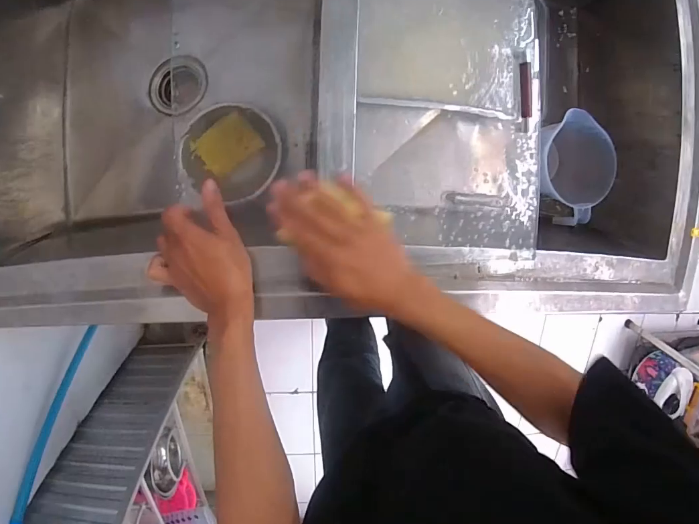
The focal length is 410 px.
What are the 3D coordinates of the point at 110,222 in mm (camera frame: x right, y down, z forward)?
(-490, -97, 743)

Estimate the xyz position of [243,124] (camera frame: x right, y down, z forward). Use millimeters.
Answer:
(-179, -239, 661)

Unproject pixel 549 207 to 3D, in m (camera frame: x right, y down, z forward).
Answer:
(0.389, -0.118, 0.734)

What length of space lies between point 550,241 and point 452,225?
1.235 ft

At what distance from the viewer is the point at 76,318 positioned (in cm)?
43.6

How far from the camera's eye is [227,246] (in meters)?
0.406

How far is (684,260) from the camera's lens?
511mm

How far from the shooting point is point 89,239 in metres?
0.718

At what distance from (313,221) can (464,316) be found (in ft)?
0.602

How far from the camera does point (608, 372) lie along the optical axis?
28.8cm

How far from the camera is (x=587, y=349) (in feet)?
5.120

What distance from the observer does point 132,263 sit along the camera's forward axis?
0.456 metres

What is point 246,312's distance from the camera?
404 mm

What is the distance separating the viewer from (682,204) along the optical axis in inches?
19.30
